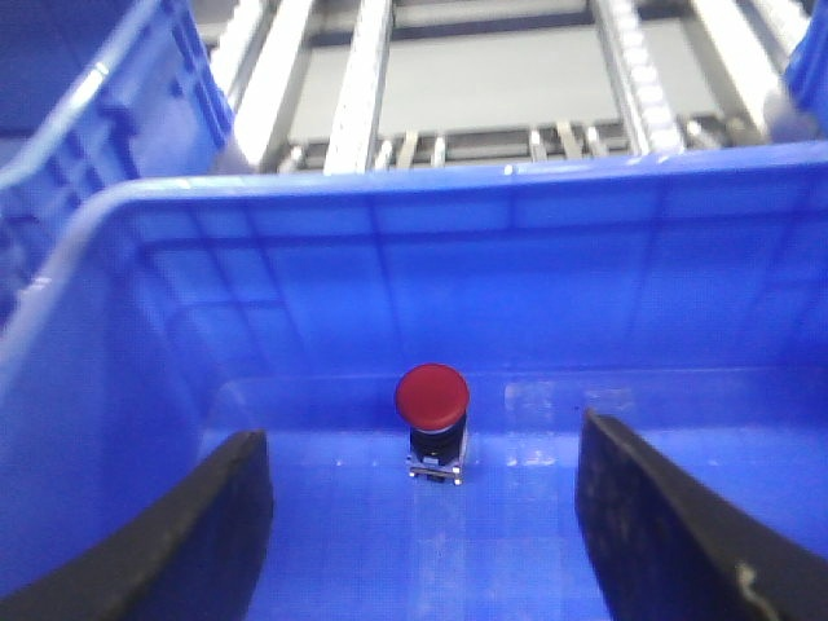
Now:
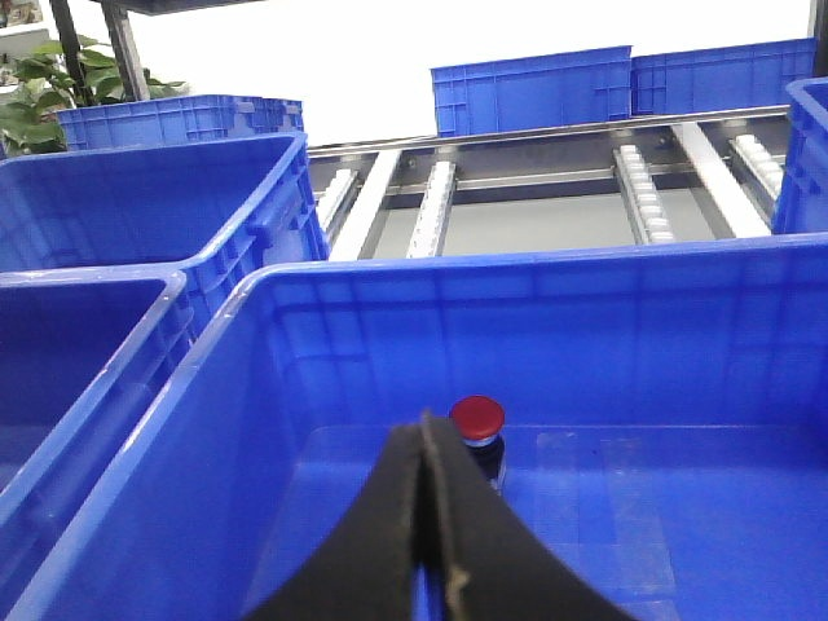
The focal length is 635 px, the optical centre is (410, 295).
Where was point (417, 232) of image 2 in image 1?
[346, 90]
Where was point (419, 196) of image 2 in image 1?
[349, 33]
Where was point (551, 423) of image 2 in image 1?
[523, 369]
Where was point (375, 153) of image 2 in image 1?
out of view
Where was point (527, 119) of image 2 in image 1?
out of view
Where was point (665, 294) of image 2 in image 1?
[693, 223]
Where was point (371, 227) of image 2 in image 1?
[289, 80]
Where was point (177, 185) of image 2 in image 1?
[16, 31]
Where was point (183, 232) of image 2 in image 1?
[36, 94]
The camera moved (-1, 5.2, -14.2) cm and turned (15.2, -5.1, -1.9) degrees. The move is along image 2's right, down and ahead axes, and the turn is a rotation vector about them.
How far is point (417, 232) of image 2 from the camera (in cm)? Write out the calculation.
Match in image 1: (346, 90)
Lens distortion: small
With the camera's turn undone = (346, 90) rotated by (-15.2, 5.1, 1.9) degrees = (408, 265)
Parallax in y = 265 − 232 = 33 px
Pixels from centre = 265 − 295 = -30 px
Depth = (focal length × move down − pixels from centre × move ahead) ÷ parallax = (635 × 5.2 − (-30) × (-14.2)) ÷ 33 = (3302 − 426) ÷ 33 = 2876 ÷ 33 = 87.2 cm
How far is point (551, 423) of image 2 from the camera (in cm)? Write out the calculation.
Match in image 1: (523, 369)
Lens distortion: small
With the camera's turn undone = (523, 369) rotated by (-15.2, 5.1, 1.9) degrees = (587, 558)
Parallax in y = 558 − 423 = 135 px
Pixels from centre = 558 − 295 = 263 px
Depth = (focal length × move down − pixels from centre × move ahead) ÷ parallax = (635 × 5.2 − 263 × (-14.2)) ÷ 135 = (3302 − (-3734.6)) ÷ 135 = 7036.6 ÷ 135 = 52.1 cm
